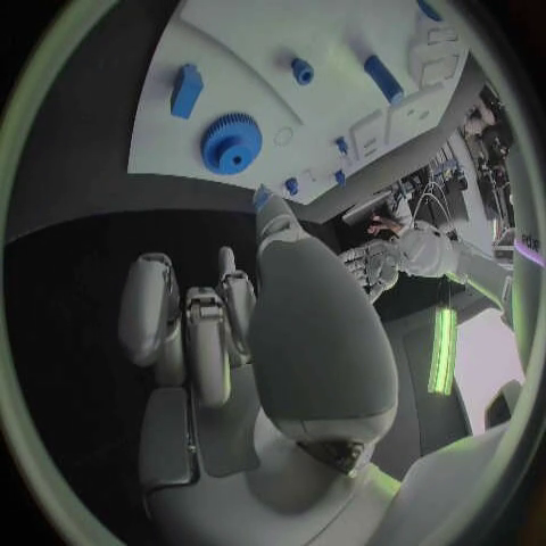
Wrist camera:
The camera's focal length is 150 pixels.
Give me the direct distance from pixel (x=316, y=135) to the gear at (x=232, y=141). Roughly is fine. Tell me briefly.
Roughly 0.12 m in a straight line.
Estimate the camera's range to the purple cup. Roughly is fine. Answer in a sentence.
This photo doesn't show any purple cup.
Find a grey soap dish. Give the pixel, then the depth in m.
There isn't a grey soap dish in this view.
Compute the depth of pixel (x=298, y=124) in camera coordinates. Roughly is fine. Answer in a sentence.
I'd say 0.14 m.
